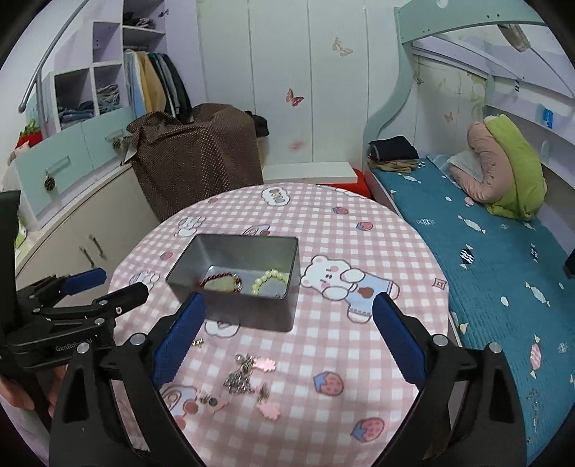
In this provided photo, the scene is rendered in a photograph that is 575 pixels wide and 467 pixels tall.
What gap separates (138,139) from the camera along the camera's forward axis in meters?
0.803

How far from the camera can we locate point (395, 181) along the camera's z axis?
116.0 cm

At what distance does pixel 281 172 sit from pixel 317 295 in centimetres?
128.9

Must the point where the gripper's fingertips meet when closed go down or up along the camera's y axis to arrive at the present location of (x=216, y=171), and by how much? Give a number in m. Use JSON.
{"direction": "up", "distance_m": 0.292}

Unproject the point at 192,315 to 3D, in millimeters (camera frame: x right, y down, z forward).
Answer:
(-43, 37, 90)

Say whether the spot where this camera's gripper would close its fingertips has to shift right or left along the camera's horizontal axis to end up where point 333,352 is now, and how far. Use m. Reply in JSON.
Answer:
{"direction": "right", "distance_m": 0.048}

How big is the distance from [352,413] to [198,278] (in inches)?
10.20

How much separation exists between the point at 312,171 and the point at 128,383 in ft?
4.897

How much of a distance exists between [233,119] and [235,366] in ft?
3.467

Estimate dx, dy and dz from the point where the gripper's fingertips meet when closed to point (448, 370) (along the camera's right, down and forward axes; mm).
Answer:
(50, 7, -83)

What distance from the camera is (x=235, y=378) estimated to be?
7.56 inches

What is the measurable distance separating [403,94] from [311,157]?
0.849 metres

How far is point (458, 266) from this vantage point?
0.614 meters

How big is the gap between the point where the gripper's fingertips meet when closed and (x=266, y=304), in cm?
8.6

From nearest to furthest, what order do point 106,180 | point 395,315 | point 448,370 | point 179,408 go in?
point 448,370, point 395,315, point 179,408, point 106,180

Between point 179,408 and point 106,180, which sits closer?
point 179,408

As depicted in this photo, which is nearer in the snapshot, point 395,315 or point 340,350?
point 395,315

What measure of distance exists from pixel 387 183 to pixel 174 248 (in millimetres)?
1143

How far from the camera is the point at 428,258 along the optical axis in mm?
303

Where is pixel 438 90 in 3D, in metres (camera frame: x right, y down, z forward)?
(1.124, -1.069, 1.099)

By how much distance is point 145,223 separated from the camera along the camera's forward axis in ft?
3.156

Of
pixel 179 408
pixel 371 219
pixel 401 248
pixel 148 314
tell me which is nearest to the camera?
pixel 179 408

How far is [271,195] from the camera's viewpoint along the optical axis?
50.7 centimetres

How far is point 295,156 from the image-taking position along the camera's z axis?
1.558 metres

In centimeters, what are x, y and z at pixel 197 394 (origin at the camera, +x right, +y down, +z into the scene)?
(-9.5, 16.9, 17.3)

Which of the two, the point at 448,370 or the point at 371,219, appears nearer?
the point at 448,370

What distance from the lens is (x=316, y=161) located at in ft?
5.152
